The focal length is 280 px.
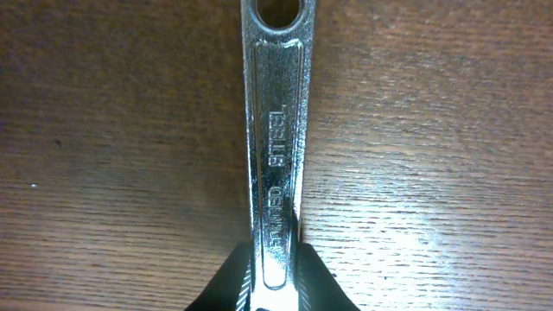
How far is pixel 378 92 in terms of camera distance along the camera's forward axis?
82mm

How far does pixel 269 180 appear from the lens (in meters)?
0.08

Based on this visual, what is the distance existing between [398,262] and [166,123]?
0.307ft

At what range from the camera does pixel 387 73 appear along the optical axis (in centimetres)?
8.0

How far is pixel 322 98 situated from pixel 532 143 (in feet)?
0.22

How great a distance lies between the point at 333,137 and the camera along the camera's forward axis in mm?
86

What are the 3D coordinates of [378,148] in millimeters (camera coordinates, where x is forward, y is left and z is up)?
(87, -33, 2)

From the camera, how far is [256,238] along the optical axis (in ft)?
0.30

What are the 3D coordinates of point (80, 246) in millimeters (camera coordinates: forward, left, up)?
(99, 69, -33)

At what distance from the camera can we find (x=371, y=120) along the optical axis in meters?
0.08

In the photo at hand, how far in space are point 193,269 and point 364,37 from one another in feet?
0.31

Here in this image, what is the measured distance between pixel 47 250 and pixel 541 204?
0.567 ft

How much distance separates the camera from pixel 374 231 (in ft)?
0.32

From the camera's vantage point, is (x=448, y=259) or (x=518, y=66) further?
(x=448, y=259)

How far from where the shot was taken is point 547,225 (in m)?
0.10

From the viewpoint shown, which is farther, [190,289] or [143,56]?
[190,289]
